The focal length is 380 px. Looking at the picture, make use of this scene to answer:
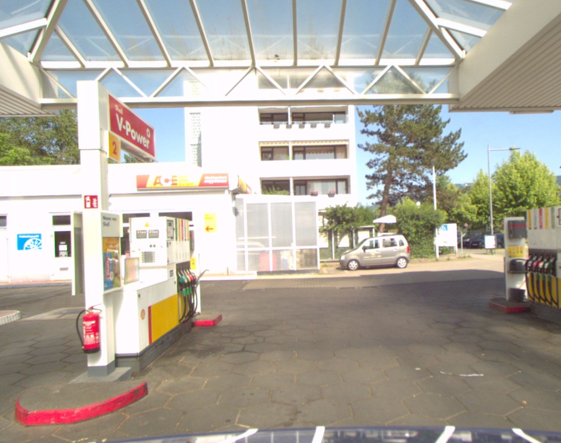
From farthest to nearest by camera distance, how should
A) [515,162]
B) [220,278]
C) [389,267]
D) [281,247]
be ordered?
[515,162] > [281,247] > [389,267] > [220,278]

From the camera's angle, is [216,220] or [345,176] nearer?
[216,220]

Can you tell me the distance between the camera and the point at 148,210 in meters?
16.8

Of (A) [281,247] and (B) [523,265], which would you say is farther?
(A) [281,247]

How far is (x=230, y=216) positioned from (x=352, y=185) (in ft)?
46.6

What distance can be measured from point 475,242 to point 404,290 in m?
27.1

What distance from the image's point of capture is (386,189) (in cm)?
2773

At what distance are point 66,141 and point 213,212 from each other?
485 inches

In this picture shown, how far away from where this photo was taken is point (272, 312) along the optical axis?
29.6ft

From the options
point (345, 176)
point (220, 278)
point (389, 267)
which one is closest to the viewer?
point (220, 278)

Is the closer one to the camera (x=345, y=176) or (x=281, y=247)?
(x=281, y=247)

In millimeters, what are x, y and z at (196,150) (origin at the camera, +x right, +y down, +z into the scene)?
(-6750, -5917, 33460)

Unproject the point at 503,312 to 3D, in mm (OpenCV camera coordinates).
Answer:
(4464, 1804, 7096)

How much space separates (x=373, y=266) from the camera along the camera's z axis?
18.1 m

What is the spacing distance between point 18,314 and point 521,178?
33038mm

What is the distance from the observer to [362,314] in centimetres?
822

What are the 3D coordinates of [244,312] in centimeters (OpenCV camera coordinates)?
(-79, 219, 925)

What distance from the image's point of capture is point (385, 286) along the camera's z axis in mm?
12789

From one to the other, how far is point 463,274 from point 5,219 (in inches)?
744

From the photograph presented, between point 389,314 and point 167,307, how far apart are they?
4.75 m

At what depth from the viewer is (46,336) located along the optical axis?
305 inches

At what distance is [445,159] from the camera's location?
25.7m

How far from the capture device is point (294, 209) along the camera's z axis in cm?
2097
